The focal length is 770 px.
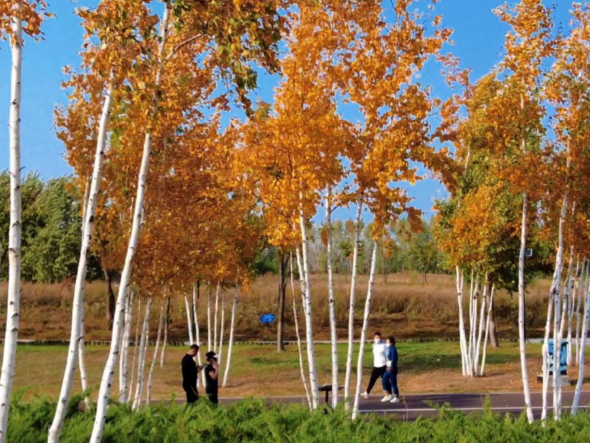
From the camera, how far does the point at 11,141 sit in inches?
217

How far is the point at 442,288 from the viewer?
53752mm

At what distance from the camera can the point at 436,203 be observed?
81.8 feet

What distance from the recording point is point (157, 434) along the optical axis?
8116 millimetres

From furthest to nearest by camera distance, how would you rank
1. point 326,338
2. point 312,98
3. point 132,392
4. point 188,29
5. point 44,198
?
point 44,198
point 326,338
point 132,392
point 312,98
point 188,29

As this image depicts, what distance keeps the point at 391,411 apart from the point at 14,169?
12.4 metres

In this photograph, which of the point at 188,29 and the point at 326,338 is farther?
the point at 326,338

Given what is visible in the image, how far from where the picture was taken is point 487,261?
23.6 meters

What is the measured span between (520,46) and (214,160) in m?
5.45

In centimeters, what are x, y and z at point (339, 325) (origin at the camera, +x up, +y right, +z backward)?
(-566, 239, -4189)

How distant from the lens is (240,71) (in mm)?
5271

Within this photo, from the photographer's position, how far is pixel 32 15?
18.6 feet

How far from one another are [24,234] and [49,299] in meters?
4.26

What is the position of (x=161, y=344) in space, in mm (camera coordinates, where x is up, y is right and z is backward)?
(-5672, -6144, -35321)

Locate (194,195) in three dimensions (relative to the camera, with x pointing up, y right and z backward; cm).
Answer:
(46, -175, -1344)

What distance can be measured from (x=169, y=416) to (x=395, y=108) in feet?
17.2

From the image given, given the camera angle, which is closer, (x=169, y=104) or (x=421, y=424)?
(x=169, y=104)

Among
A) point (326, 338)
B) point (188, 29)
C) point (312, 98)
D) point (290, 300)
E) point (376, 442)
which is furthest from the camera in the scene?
point (290, 300)

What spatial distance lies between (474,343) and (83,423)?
692 inches

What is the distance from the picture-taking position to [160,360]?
2764 cm

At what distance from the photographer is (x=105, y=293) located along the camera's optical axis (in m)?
45.3

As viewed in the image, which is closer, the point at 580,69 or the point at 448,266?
the point at 580,69

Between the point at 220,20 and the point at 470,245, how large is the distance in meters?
17.7
